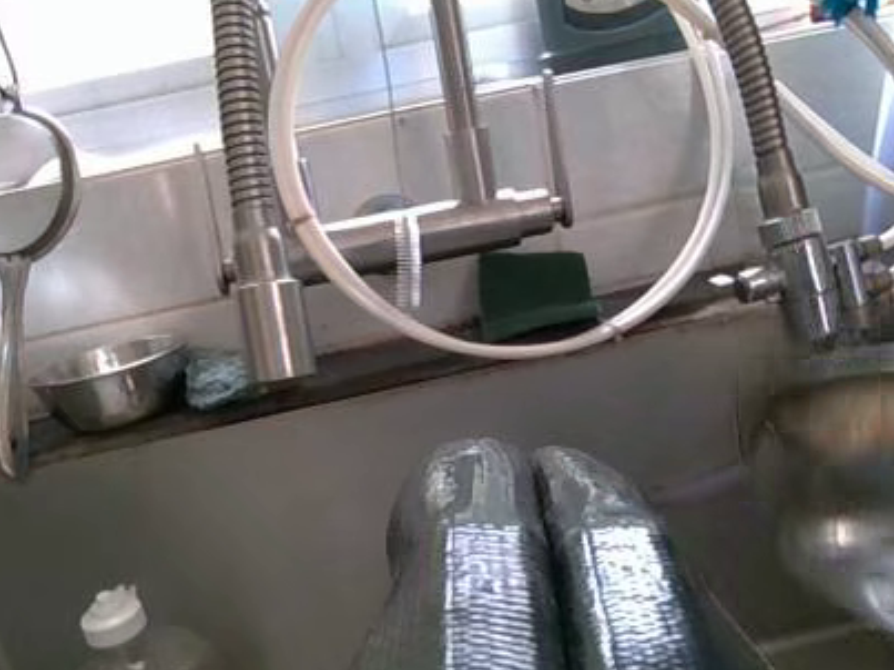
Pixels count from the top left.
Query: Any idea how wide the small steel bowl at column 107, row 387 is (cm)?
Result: 7.3 cm or so.
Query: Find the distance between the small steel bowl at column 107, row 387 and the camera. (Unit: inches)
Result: Maybe 18.2 in.
